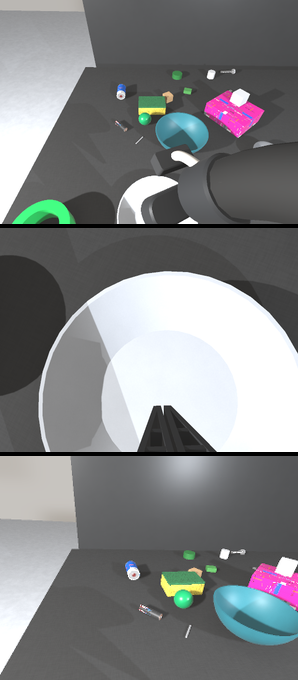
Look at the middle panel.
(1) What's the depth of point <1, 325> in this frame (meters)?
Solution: 0.231 meters
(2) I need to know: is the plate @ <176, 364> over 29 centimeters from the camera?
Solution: no
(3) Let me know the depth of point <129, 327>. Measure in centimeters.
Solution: 20.8 centimeters
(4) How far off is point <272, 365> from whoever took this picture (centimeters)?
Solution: 18.1 centimeters
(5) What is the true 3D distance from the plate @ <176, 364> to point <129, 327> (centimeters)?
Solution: 4.4 centimeters
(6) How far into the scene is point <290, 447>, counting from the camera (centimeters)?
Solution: 16.8 centimeters
